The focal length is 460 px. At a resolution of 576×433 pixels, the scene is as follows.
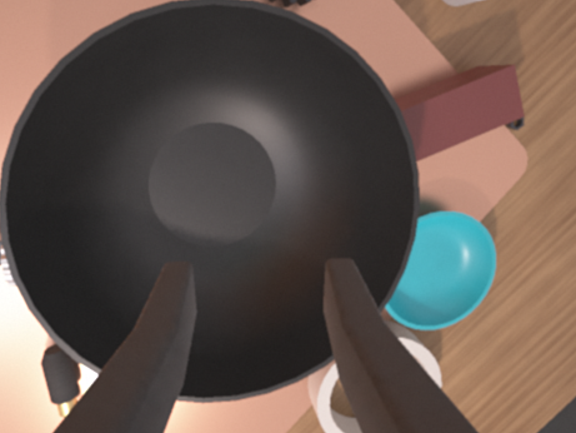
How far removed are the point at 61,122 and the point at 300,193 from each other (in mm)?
145

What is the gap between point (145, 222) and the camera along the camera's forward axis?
0.282 m

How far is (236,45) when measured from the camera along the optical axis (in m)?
0.235

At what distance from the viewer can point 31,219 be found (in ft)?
0.712

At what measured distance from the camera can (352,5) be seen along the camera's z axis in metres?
0.280

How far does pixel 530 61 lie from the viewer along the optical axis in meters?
0.318

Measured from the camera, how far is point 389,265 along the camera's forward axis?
25.4cm

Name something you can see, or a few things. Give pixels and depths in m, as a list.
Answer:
- plug [60, 378]: 0.287 m
- nut [517, 124]: 0.327 m
- bowl [210, 184]: 0.287 m
- block [461, 108]: 0.277 m

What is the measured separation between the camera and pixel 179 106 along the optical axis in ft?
0.873

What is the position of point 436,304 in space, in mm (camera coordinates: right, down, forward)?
(108, 64, 345)

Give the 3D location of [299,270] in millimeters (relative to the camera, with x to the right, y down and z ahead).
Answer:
(7, 34, 295)

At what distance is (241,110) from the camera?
0.276 m
